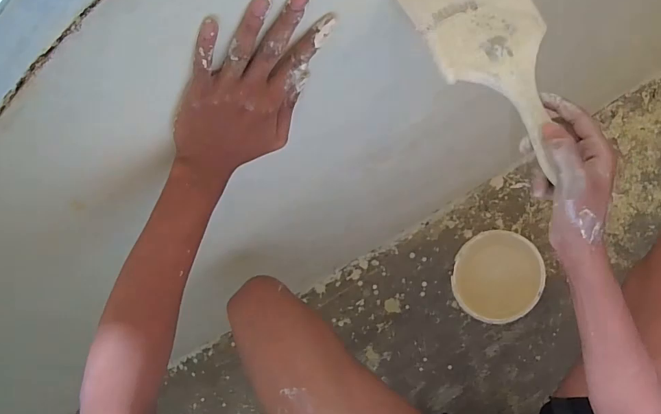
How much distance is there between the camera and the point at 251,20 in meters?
0.27

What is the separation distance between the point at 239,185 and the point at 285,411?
1.031 ft

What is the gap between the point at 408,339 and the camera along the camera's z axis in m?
0.78

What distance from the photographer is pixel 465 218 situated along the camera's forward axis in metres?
0.80

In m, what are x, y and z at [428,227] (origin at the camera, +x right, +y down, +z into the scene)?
(0.192, 0.041, 0.815)

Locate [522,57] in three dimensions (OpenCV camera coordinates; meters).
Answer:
(0.144, -0.115, 0.283)

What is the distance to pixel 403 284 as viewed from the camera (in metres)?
0.81

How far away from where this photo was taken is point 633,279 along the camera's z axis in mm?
454

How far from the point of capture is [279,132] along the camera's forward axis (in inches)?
13.70

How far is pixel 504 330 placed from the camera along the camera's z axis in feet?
2.35

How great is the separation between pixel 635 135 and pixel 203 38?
821mm

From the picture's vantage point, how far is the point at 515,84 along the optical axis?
0.28 meters

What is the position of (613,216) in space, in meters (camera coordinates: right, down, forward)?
(0.537, 0.030, 0.679)

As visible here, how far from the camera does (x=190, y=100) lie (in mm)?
301
